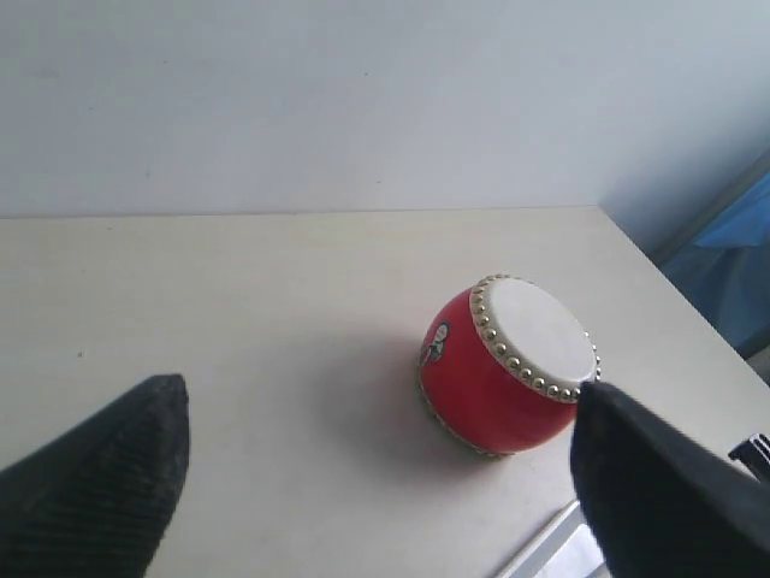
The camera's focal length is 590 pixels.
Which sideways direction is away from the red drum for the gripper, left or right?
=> left
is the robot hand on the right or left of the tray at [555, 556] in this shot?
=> left
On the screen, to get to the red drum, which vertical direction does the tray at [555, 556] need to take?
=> up
